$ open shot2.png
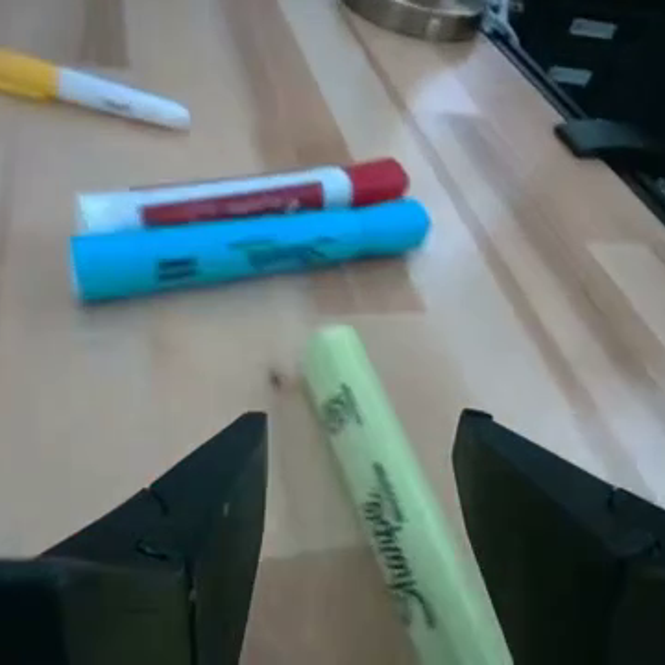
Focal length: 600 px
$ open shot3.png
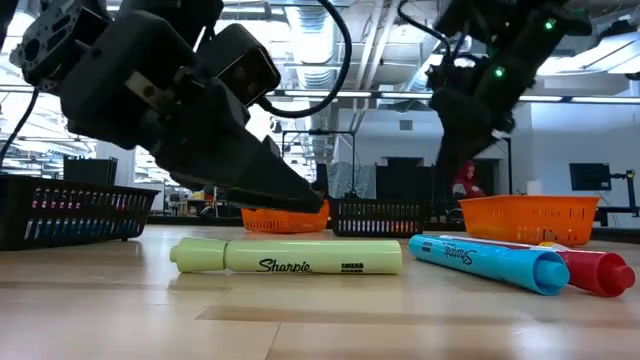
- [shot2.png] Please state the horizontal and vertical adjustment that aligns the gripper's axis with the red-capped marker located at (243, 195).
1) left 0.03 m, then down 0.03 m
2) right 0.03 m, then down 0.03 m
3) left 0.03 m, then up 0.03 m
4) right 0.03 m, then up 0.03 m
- 3
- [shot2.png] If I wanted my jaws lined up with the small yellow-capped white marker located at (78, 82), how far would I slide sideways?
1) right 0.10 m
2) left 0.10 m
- 2
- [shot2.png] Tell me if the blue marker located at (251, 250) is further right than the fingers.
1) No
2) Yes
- 1
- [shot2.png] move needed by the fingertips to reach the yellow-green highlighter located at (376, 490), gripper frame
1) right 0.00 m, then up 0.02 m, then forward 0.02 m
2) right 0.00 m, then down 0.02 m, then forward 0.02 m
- 2
